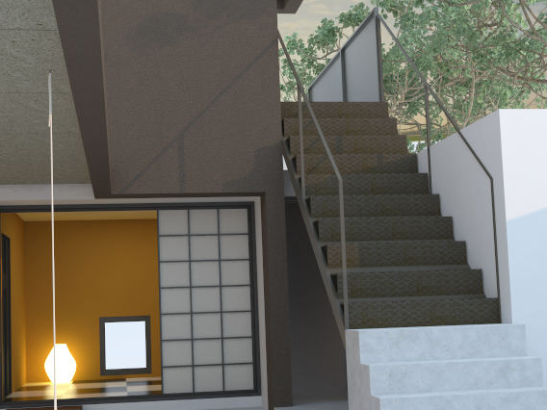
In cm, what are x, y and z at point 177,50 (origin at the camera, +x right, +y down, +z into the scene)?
(-89, -143, 793)

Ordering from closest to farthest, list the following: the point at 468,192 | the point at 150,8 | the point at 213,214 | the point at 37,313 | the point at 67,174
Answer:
the point at 468,192, the point at 67,174, the point at 150,8, the point at 213,214, the point at 37,313

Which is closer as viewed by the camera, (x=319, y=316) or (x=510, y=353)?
(x=510, y=353)

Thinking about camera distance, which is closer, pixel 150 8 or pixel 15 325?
pixel 150 8

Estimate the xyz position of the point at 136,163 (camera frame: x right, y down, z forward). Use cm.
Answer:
(-125, -38, 773)

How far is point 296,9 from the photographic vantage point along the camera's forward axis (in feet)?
38.9

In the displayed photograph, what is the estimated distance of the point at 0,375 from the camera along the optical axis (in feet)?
26.2

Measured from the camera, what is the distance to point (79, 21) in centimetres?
317

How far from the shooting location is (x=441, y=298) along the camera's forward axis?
627cm

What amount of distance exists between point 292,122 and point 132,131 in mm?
1498

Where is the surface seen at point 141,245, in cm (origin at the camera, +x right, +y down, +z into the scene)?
(-174, 54, 1109)

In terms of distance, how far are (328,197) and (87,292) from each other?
4955mm

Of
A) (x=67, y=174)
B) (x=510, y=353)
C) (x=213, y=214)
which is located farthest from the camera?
(x=213, y=214)

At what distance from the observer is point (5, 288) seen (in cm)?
894

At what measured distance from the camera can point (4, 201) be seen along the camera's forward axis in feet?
25.8

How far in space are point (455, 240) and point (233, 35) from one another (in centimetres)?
287

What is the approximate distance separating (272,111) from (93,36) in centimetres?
474

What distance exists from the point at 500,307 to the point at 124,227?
6.15 metres

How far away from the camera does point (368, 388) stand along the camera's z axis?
17.5 ft

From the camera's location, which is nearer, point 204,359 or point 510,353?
point 510,353

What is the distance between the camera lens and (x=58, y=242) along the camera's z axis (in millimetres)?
10898

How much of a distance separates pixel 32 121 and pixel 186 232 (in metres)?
3.32

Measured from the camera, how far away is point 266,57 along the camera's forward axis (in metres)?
8.08
